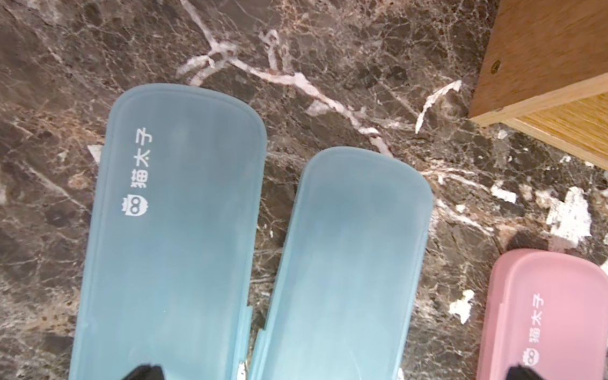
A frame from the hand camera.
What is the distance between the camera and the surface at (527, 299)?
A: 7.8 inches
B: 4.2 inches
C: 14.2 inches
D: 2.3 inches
A
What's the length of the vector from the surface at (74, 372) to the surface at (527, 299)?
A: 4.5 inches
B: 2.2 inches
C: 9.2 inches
C
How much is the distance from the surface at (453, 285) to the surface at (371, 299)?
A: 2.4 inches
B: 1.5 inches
A
